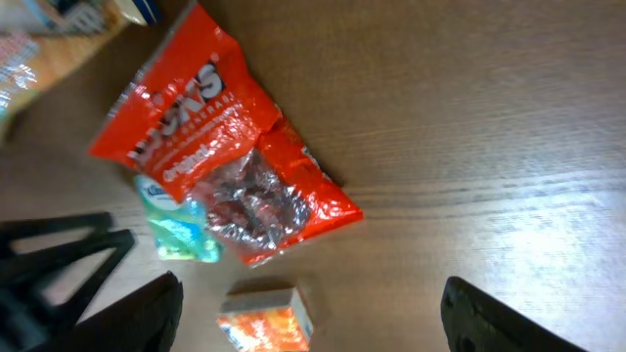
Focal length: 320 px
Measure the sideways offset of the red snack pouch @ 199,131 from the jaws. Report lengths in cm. Probably 6.3cm left.
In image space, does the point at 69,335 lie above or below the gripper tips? The point at 69,335 appears below the gripper tips in the picture.
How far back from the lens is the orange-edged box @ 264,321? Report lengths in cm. That's 26.8cm.
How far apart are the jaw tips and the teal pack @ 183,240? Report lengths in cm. 18.3cm from the fingertips.
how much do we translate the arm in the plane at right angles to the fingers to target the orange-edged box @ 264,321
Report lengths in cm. 3.9cm left and 15.3cm down to line up with the orange-edged box @ 264,321.
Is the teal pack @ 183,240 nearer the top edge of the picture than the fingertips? Yes.
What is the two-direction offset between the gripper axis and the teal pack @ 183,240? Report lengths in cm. To center the teal pack @ 183,240 on the tool axis, the gripper moves 10.0cm left and 7.8cm down.
